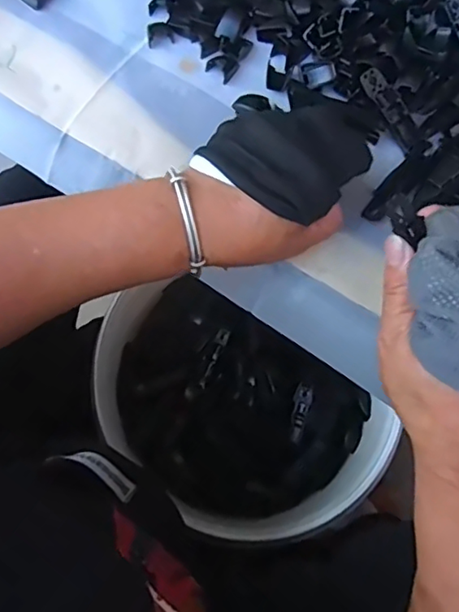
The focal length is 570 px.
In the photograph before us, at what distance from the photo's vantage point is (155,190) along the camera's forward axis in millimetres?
313

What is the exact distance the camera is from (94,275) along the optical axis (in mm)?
311

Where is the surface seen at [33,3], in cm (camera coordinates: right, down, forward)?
(-15.5, -23.9, 41.6)

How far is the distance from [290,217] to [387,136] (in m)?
0.120

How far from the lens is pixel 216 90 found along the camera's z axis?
15.63 inches

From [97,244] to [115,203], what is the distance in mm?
26

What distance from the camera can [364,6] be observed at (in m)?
0.391

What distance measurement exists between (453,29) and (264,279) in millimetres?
222

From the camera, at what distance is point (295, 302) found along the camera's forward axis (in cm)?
37.8

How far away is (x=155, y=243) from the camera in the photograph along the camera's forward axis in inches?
12.20

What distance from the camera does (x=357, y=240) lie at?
36.4cm

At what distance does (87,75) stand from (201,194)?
0.544 feet

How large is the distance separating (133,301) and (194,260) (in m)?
0.292

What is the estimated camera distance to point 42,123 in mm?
403

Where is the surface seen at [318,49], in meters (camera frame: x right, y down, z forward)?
(0.065, -0.188, 0.392)

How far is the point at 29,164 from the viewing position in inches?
16.18

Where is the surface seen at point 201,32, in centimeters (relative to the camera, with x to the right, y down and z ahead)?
(-2.1, -20.6, 40.1)
